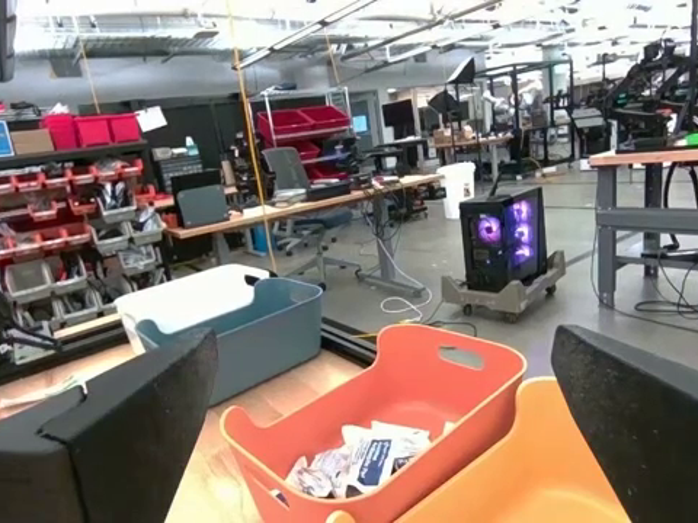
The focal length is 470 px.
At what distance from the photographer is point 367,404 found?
16.76 inches

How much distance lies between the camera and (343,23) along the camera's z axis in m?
4.760

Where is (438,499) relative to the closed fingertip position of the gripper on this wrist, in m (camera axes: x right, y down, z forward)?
(0.045, 0.122, 0.169)

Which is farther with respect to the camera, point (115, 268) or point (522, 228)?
point (522, 228)

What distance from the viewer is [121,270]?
6.491 ft

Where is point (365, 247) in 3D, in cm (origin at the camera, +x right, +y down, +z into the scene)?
(14.4, -12.1, 414.8)

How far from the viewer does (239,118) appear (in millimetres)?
3947

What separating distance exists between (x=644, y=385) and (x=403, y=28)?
5.375m

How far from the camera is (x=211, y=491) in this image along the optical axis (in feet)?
1.222

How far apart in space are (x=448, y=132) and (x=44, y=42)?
3.824 metres

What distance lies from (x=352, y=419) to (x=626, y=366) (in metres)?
0.354

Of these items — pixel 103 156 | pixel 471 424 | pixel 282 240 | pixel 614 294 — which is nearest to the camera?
pixel 471 424

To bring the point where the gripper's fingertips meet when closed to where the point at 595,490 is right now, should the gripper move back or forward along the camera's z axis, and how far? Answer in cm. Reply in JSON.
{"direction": "forward", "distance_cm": 20.4}

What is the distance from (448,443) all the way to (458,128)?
4.820 metres

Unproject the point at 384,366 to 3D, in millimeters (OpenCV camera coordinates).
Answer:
(33, 98, 440)

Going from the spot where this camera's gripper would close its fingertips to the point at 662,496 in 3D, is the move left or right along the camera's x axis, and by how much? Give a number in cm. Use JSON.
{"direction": "right", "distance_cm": 4.3}

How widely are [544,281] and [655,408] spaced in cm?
275.0

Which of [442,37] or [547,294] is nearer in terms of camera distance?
[547,294]

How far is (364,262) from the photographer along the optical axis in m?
3.732

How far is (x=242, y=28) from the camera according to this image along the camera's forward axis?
15.118 feet

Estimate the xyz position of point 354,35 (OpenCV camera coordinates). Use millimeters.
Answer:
(49, -2296, 4775)

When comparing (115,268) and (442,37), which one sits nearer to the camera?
(115,268)

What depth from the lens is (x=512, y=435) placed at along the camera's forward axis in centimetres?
31.3

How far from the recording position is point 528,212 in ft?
8.658

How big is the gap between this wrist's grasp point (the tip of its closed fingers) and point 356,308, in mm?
2806

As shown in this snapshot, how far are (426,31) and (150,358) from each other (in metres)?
5.408

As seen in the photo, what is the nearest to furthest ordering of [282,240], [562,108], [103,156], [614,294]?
[103,156] → [614,294] → [282,240] → [562,108]
